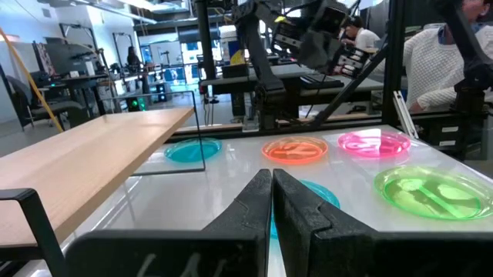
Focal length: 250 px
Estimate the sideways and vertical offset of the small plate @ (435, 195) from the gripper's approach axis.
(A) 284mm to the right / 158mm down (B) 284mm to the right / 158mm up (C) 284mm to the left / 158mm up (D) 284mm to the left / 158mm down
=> A
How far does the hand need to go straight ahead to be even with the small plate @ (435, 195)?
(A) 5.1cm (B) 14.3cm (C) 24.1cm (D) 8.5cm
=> C
